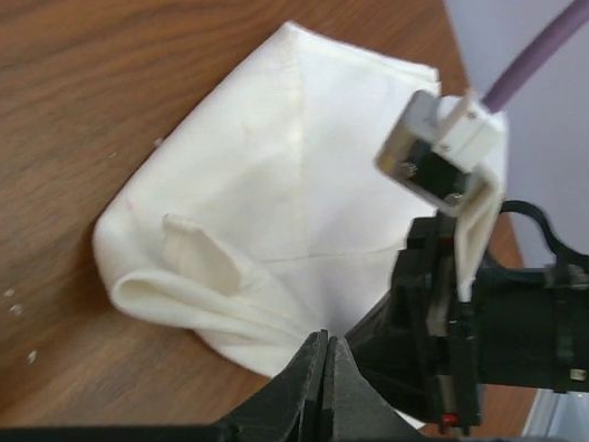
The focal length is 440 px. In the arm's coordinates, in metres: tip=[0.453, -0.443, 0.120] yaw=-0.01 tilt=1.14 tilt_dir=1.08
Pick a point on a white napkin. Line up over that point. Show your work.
White napkin: pixel (257, 233)
Where the gripper would land: (219, 334)
Gap right in the image ≈ 0.036 m
Gap up in the image ≈ 0.054 m
Image right, in the arm's axes = (cos(yaw), sin(yaw)) = (cos(-0.01), sin(-0.01)) = (1.000, -0.010)
Image up, in the arm's axes = (-sin(yaw), cos(yaw)) = (0.010, 1.000)
Move = gap right × image right + gap up × image up = 0.036 × (1.000, -0.010) + 0.054 × (0.010, 1.000) = (0.037, 0.054) m
Target = tip + move = (0.453, -0.443) + (0.037, 0.054) = (0.490, -0.389) m
Length of the move = √(0.037² + 0.054²) = 0.065 m
Lined up before moving (within 0.02 m)? 0.065 ≥ 0.02, so no
